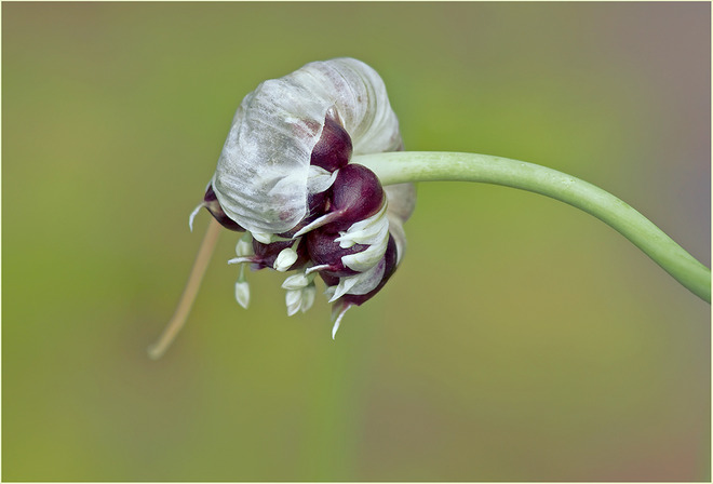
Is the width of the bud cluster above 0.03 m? No.
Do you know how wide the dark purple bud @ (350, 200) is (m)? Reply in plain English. 0.005 m
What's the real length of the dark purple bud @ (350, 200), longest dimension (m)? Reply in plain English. Roughly 0.010 m.
